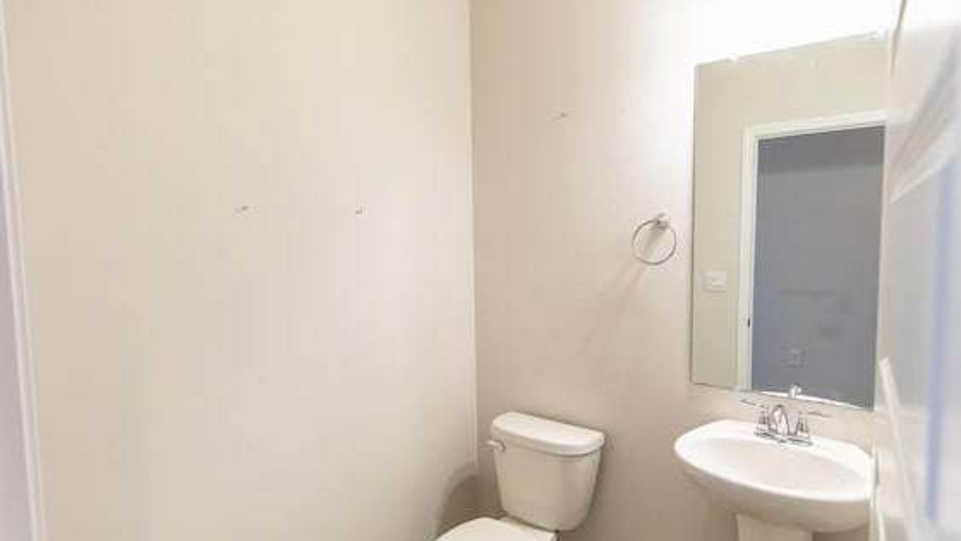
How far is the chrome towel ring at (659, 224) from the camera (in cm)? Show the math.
Endpoints: (658, 212), (658, 265)
Real size ≈ 17.5 cm
Size in pixels = 265 − 212 = 53 px
Focal length ≈ 540 px
Distance from the camera = focal length × real size / size in pixels = 540 × 17.5 / 53 = 178.3 cm
